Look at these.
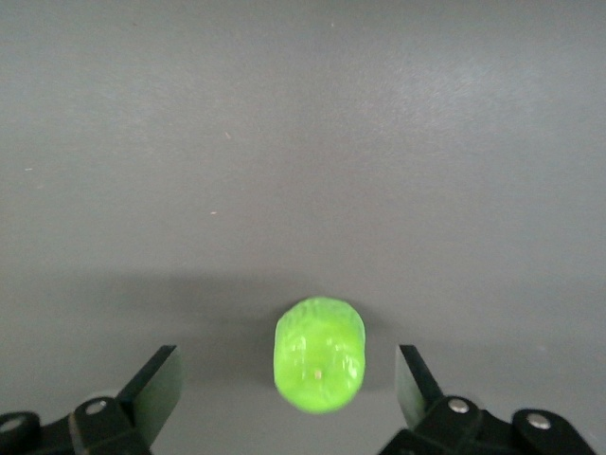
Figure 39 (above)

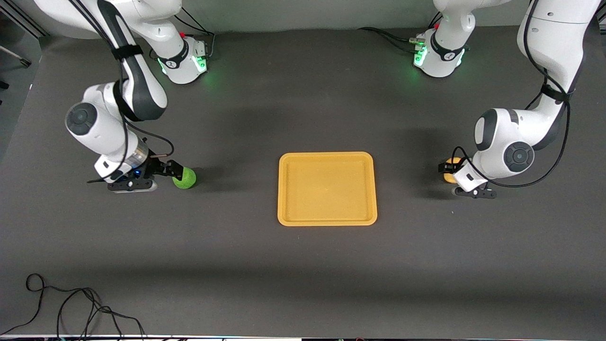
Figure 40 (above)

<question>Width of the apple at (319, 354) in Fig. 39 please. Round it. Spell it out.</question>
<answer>Six centimetres.</answer>
